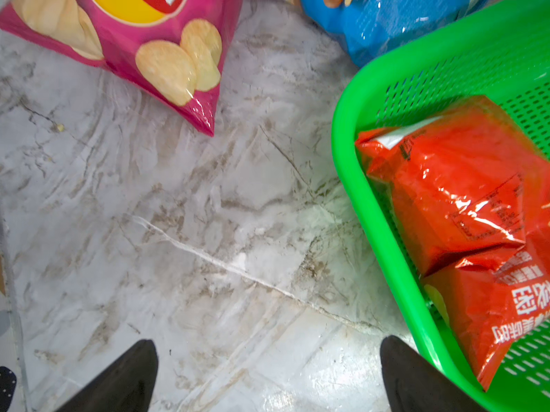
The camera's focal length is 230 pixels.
> Measured horizontally, which side edge of the photo is a shorter distance from the larger magenta-pink bag near (161, 42): right or left?
left
> Scanning the photo from its right edge to its left, does the centre come before or after the red chip bag near (491, 214)?
after
> Rotate the picture 90 degrees clockwise: which edge, top or bottom, is the green basket near (525, 52) now closer to?
bottom
